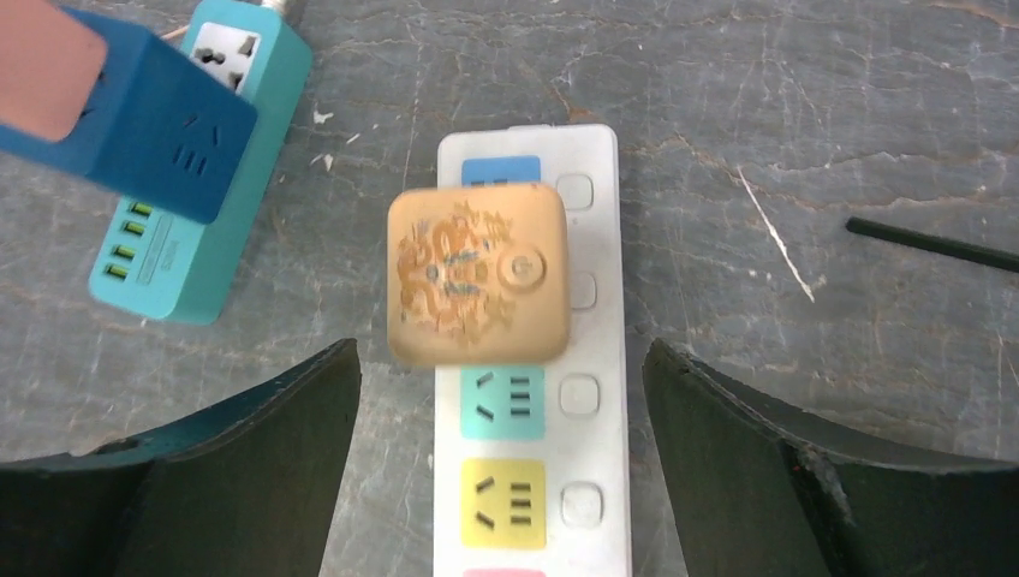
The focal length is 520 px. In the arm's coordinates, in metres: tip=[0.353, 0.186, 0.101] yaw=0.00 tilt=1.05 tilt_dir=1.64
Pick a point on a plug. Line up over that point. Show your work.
Plug: at (154, 143)
Spot straight below the gripper: (503, 349)
Gap right in the image ≈ -0.135 m
Gap up in the image ≈ 0.078 m
Image right, in the arm's axes = (cos(yaw), sin(yaw)) = (cos(0.00), sin(0.00)) = (1.000, 0.000)
Image up, in the arm's axes = (-sin(yaw), cos(yaw)) = (0.000, 1.000)
Move = gap right × image right + gap up × image up = -0.135 × (1.000, 0.000) + 0.078 × (0.000, 1.000) = (-0.135, 0.078) m
New position = tip + move = (0.353, 0.186) + (-0.135, 0.078) = (0.218, 0.264) m
Distance to move = √((-0.135)² + 0.078²) = 0.156 m
Already lined up (within 0.02 m)? 0.156 ≥ 0.02, so no
